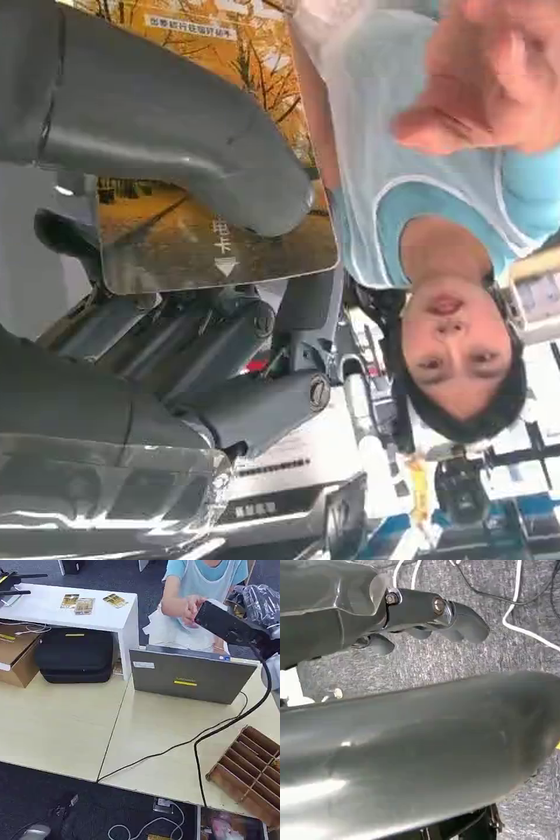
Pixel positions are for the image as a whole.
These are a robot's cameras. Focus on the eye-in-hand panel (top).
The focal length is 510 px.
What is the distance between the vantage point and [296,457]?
7.75 metres

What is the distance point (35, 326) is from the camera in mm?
1364

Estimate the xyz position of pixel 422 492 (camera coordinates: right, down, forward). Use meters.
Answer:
(0.521, 0.778, 1.815)

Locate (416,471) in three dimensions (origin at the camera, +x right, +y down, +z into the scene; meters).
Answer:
(0.503, 0.705, 1.828)

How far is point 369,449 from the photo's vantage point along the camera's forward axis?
73.15 inches

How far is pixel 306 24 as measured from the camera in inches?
32.84

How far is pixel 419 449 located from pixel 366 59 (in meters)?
1.46

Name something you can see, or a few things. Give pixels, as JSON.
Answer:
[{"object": "card", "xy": [159, 239]}]

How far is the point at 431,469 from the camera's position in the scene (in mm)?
1870

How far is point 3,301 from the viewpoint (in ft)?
4.37

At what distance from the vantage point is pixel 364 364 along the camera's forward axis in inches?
76.20

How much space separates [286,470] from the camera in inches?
306.46
